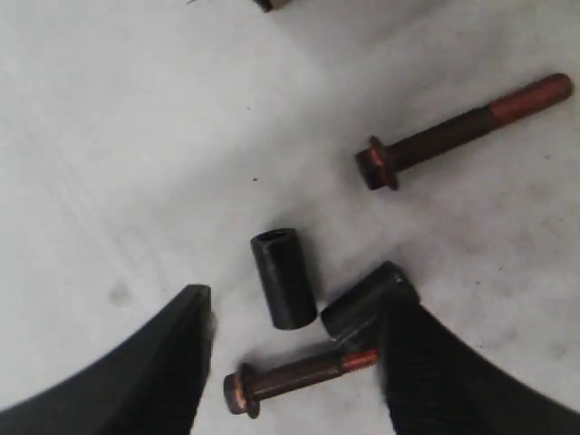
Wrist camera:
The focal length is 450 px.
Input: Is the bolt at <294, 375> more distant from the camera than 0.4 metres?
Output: No
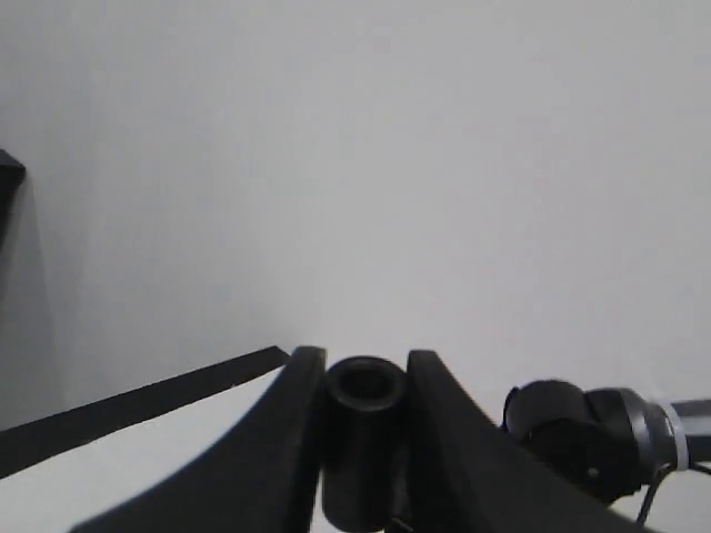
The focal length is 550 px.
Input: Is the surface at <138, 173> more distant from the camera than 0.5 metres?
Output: Yes
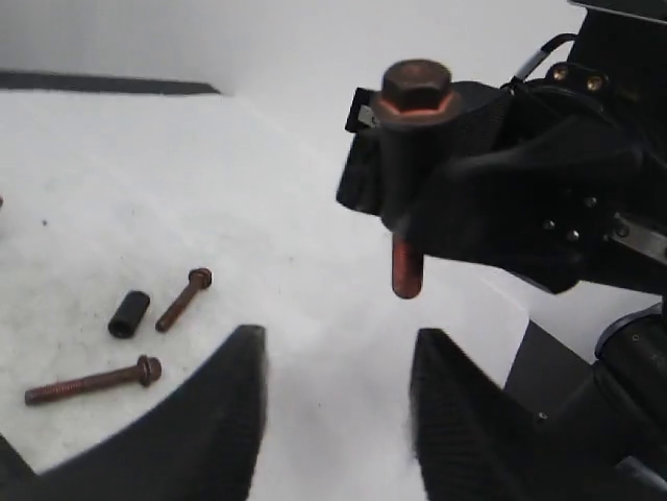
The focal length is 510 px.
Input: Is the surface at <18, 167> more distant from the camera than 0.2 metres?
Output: Yes
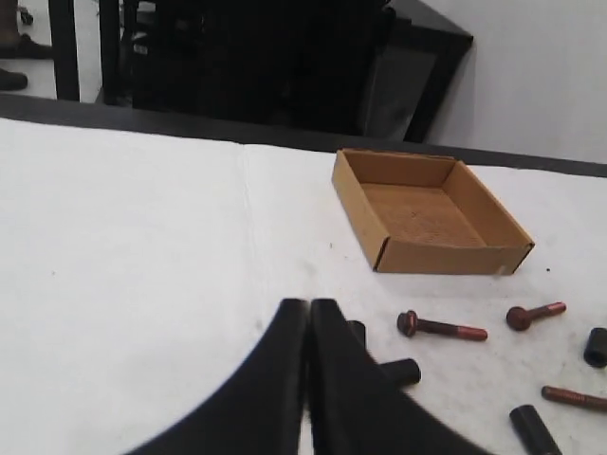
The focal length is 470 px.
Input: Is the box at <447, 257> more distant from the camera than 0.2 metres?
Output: Yes
